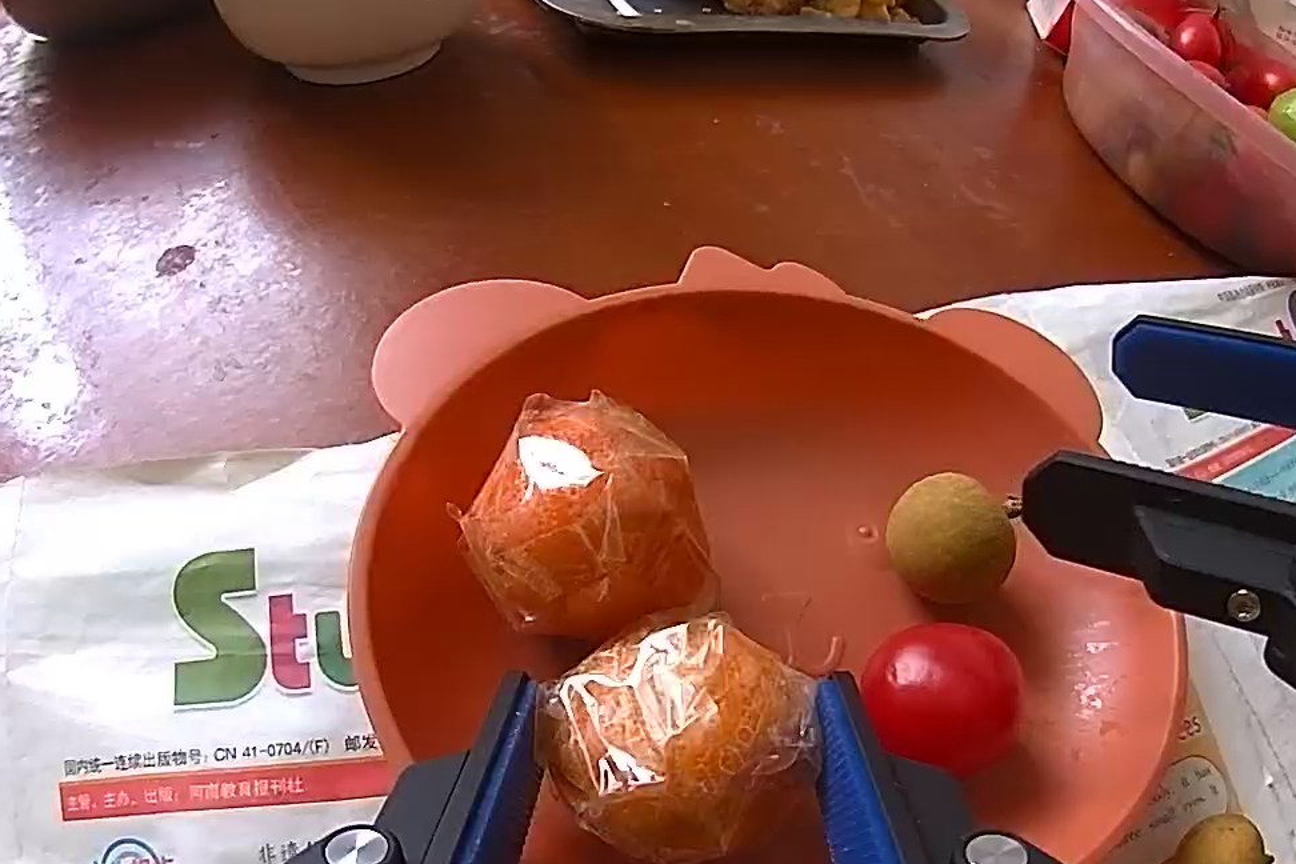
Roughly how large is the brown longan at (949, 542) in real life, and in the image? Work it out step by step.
Actual size ≈ 2.5 cm
Opposite edges: (912, 593), (988, 491)
Size in pixels = √((988 - 912)² + (593 - 491)²) = 127 px
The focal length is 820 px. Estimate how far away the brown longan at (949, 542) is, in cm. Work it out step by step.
Distance from the camera = focal length · actual size / size in pixels = 820 · 2.5 / 127 = 16.1 cm
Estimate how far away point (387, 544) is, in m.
0.13
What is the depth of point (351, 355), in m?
0.18
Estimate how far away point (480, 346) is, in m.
0.15
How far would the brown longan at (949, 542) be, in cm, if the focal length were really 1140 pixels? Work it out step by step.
Distance from the camera = focal length · actual size / size in pixels = 1140 · 2.5 / 127 = 22.4 cm
